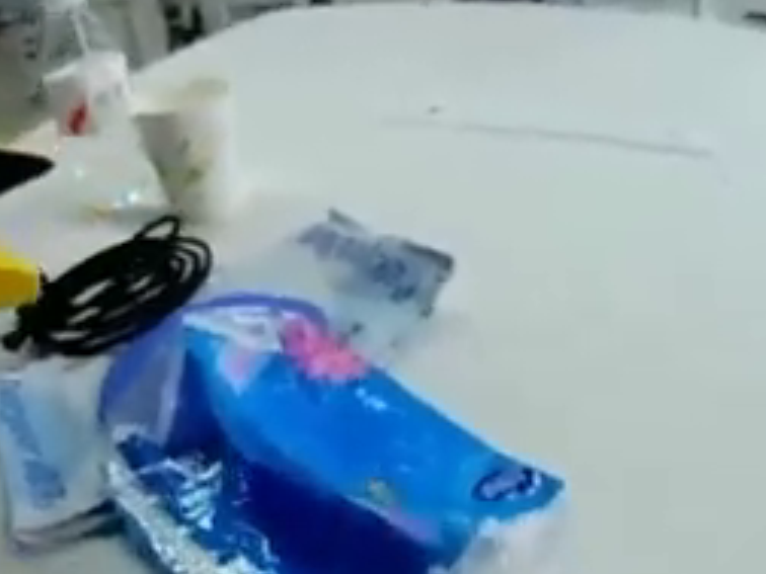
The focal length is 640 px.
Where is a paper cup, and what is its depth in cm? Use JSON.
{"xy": [180, 119], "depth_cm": 36.4}
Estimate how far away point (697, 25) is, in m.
0.729
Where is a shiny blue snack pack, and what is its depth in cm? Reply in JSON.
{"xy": [311, 505], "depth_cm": 18.6}
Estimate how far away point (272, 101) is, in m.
0.607
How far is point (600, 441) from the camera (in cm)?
22.2
